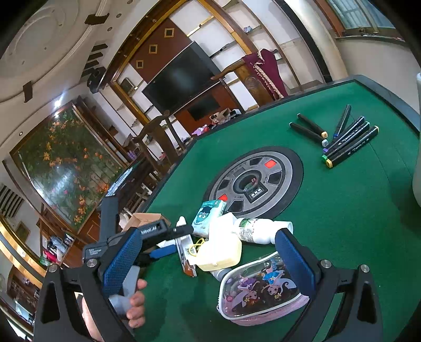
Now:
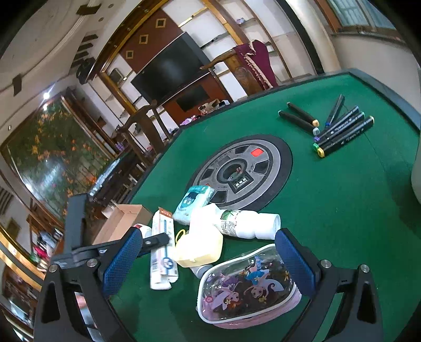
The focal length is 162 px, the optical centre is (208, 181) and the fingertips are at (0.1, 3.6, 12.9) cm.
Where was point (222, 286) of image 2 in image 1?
[241, 286]
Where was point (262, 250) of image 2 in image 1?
[276, 254]
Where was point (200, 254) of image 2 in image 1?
[221, 258]
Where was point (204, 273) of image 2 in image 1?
[224, 276]
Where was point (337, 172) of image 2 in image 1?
[344, 182]
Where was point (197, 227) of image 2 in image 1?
[216, 235]
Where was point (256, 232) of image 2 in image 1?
[271, 238]
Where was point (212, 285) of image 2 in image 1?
[232, 286]
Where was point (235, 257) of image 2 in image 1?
[252, 261]
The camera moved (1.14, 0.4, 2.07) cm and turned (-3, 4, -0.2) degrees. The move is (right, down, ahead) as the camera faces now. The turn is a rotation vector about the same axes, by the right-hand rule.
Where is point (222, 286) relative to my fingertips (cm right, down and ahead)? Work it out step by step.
In image 1: (241, 286)
Lens distortion: too large to triangulate
Estimated depth ~ 13.5 cm
Right of the camera ~ 1.4 cm
Down from the camera ~ 10.3 cm
From the fingertips = (right, down, depth) - fingertips = (1.4, 10.3, 13.5) - (0.1, 3.6, 12.9) = (1.3, 6.7, 0.6) cm
Between the fingers? no
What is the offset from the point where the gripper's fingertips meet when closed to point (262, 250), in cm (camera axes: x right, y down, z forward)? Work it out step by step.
In image 1: (276, 254)
Lens distortion: too large to triangulate
Estimated depth ~ 14.4 cm
Right of the camera ~ 5.4 cm
Down from the camera ~ 6.9 cm
From the fingertips = (right, down, depth) - fingertips = (5.4, 6.9, 14.4) - (0.1, 3.6, 12.9) = (5.3, 3.3, 1.5) cm
Between the fingers? no
